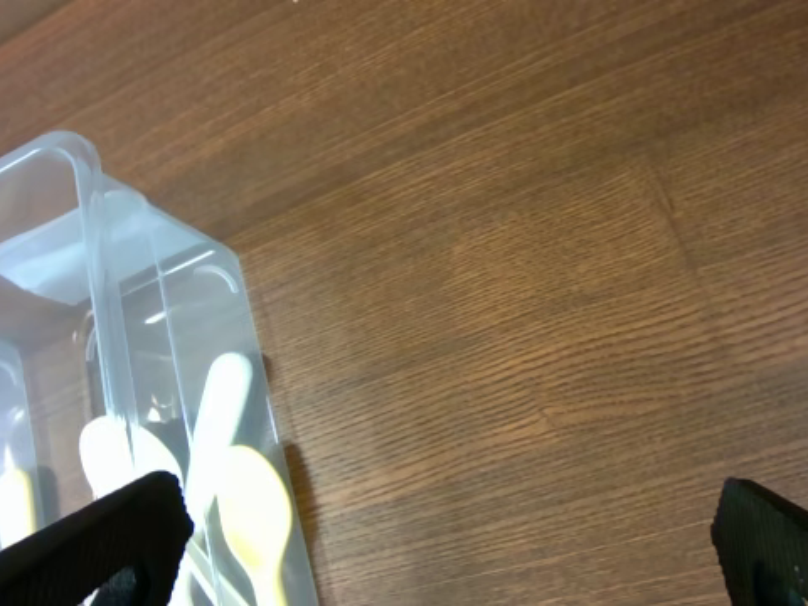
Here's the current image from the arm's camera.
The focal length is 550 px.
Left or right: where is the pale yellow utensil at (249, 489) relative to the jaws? left
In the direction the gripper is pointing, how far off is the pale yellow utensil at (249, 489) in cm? about 10.8 cm
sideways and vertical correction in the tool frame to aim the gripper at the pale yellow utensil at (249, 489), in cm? 8.7 cm to the left / 10.1 cm down
